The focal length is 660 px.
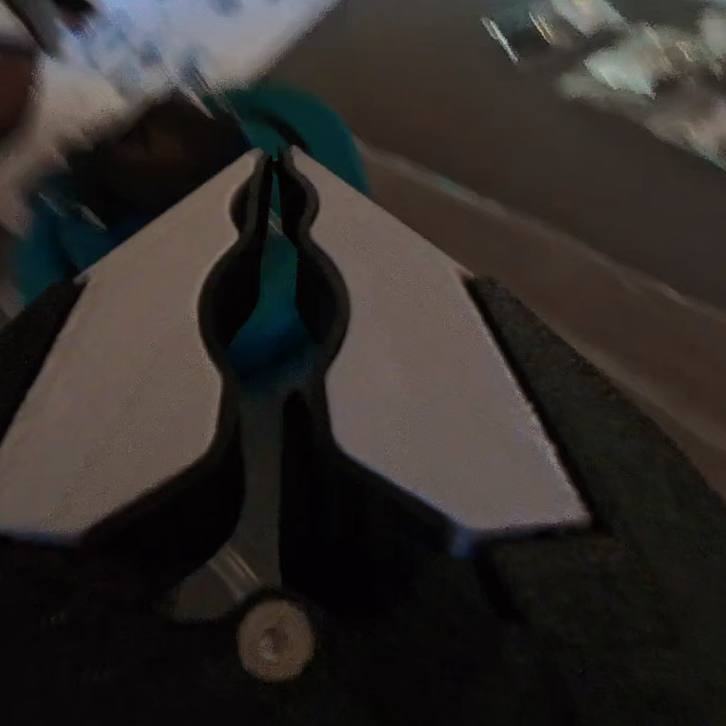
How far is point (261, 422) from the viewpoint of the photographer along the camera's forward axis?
0.25 metres

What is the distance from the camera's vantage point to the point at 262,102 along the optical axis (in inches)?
8.83

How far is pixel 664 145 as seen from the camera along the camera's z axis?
0.907ft

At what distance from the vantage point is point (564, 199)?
0.896 feet

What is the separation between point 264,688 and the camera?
57 mm

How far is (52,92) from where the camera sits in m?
0.39

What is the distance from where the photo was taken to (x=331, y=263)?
9.8 centimetres

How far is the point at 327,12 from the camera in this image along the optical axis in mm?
374

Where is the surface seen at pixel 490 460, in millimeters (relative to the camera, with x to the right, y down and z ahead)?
(13, 9, 76)

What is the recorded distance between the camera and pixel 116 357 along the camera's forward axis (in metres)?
0.08

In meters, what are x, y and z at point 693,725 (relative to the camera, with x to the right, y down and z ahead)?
(0.024, 0.025, 0.060)

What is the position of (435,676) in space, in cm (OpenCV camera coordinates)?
(0.5, 2.2, 5.7)
